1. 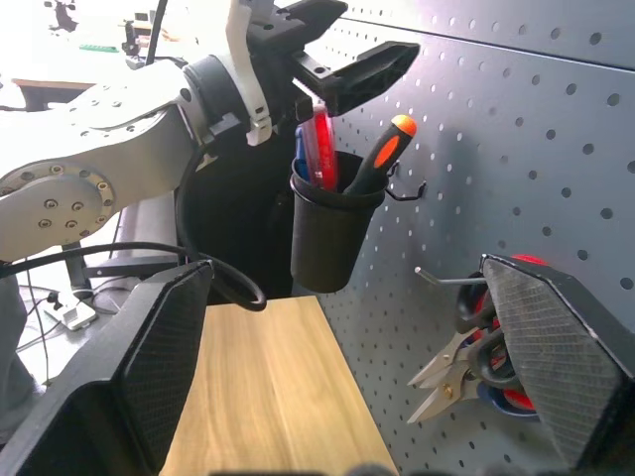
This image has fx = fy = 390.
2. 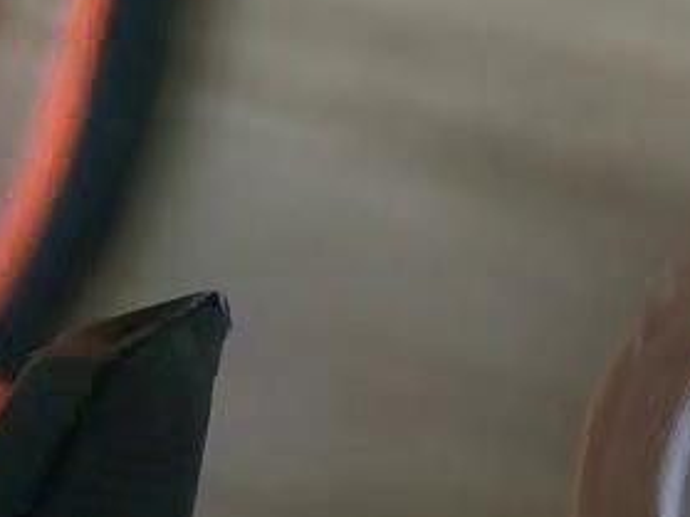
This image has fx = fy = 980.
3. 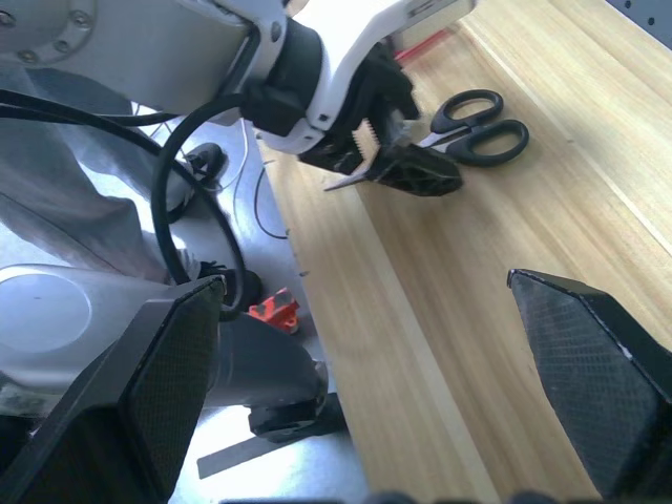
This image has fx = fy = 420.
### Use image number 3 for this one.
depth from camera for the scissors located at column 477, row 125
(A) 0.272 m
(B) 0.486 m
A

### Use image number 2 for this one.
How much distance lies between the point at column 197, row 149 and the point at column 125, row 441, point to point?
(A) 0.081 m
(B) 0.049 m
A

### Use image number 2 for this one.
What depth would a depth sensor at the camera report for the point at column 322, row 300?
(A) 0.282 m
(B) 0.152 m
B

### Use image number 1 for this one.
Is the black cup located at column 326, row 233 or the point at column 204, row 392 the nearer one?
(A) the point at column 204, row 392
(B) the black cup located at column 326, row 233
B

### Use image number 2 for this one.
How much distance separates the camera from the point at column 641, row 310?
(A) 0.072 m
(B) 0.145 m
B

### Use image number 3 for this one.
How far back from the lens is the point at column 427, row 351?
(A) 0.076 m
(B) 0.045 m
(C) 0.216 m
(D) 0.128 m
C

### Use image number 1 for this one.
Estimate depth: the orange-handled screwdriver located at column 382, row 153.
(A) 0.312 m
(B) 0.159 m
A

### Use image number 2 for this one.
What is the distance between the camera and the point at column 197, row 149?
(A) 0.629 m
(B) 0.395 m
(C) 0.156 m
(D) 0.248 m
C

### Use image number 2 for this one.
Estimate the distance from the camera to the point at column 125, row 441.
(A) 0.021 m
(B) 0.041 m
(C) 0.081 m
C

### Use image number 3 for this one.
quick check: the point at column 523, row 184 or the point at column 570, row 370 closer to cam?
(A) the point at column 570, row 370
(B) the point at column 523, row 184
A

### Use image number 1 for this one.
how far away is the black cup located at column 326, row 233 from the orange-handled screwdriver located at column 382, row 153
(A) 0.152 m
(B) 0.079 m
B

